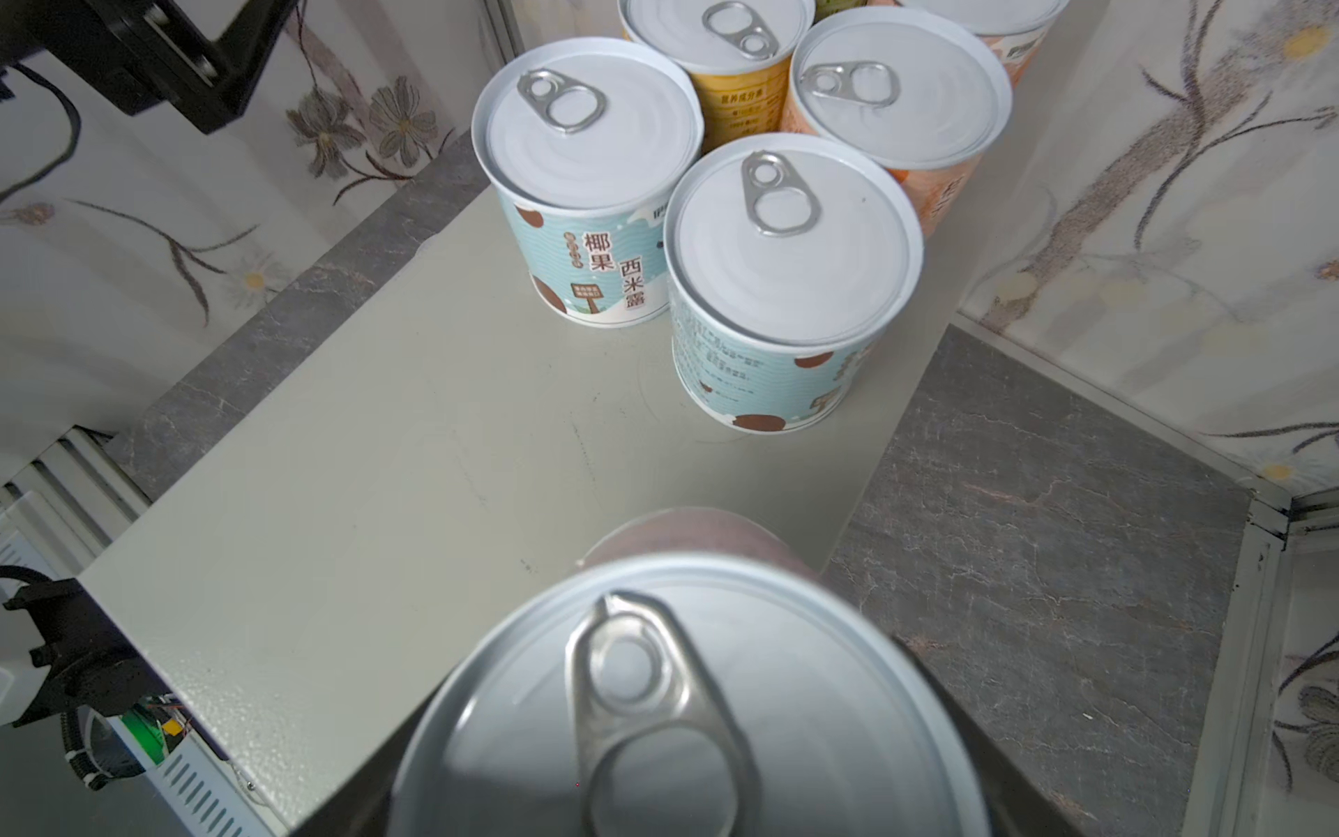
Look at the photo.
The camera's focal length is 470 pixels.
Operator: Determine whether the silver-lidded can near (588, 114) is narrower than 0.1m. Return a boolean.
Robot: true
